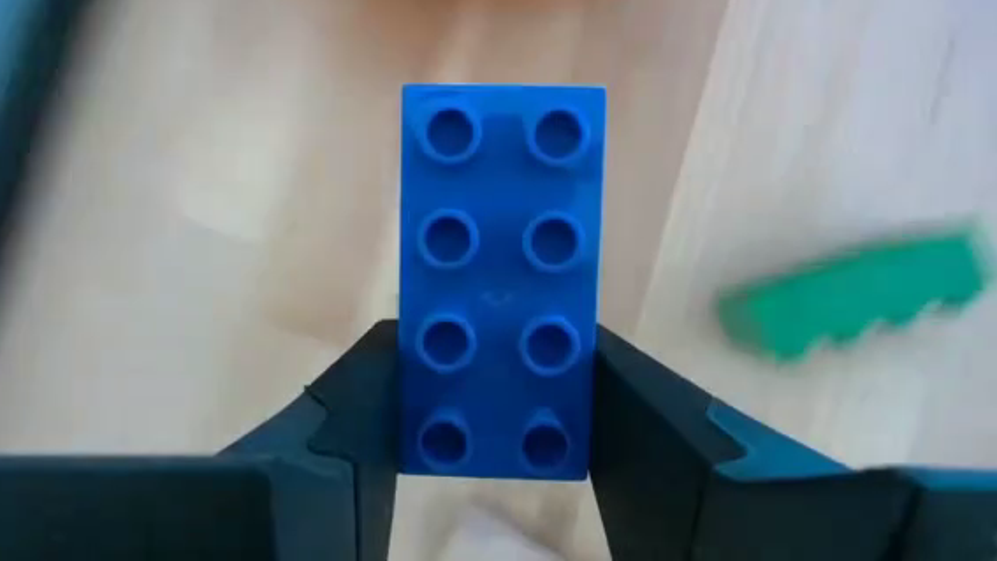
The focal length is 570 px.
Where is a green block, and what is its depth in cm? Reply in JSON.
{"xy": [851, 294], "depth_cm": 17.8}
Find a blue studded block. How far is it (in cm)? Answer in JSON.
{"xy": [502, 280], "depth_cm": 9.0}
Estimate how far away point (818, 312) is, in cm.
17.9
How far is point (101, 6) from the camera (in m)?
0.26
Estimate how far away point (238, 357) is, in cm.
23.5
